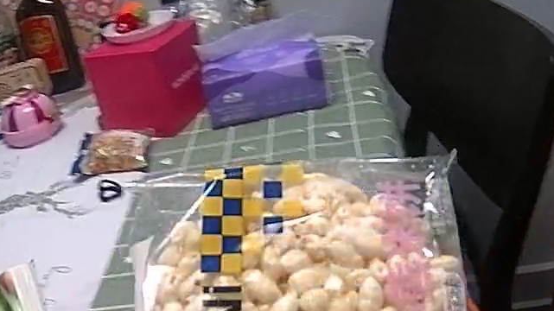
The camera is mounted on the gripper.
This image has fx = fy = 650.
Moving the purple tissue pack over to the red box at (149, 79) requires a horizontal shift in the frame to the left.
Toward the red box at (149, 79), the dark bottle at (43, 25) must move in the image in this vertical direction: down.
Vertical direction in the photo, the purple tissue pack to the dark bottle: up.
